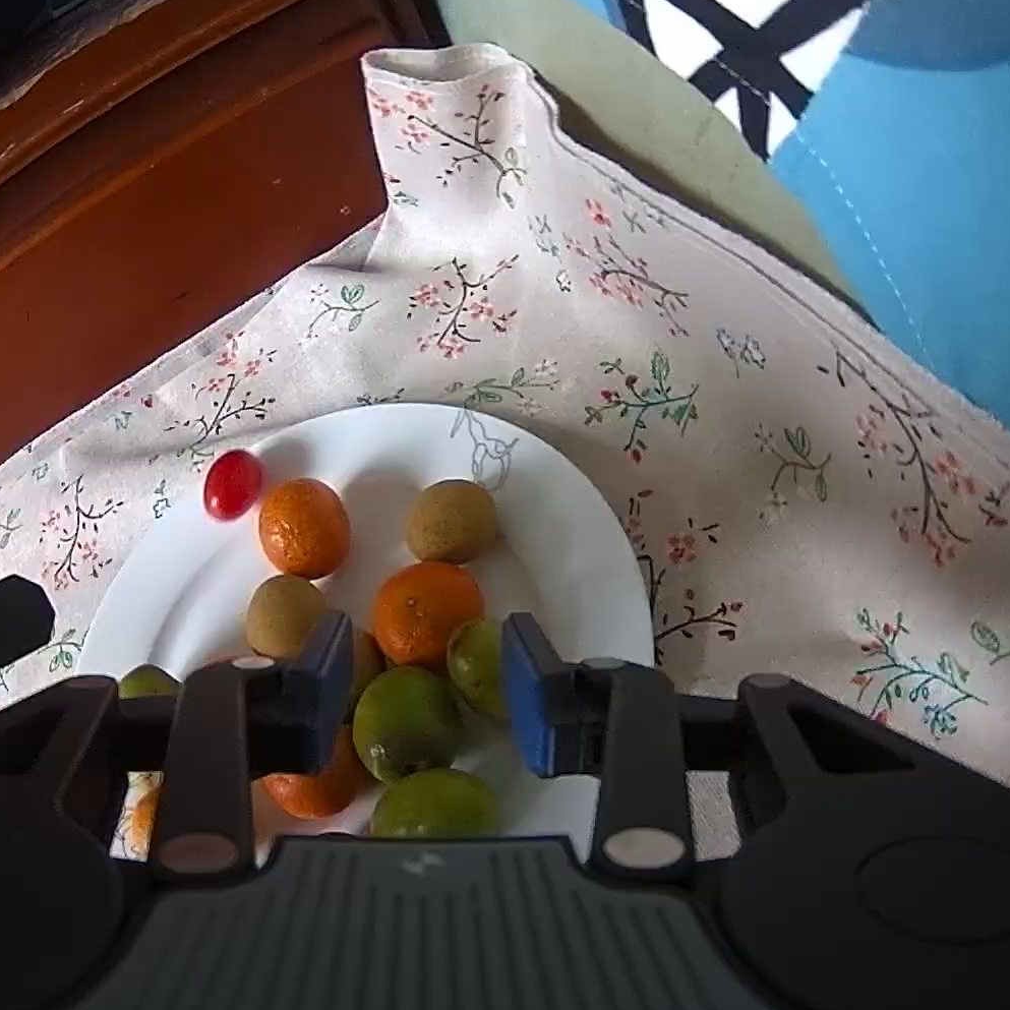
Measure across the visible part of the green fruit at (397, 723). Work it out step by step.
Real size ≈ 3.0 cm
Opposite edges: (352, 736), (460, 706)
Size in the image = √((460 - 352)² + (736 - 706)²) = 112 px
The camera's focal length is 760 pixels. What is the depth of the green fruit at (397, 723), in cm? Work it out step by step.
Distance from the camera = focal length × real size / size in the image = 760 × 3.0 / 112 = 20.4 cm
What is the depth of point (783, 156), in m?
0.13
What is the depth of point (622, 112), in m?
0.20
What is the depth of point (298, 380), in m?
0.34
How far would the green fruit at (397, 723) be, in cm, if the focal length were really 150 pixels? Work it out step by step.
Distance from the camera = focal length × real size / size in the image = 150 × 3.0 / 112 = 4.0 cm
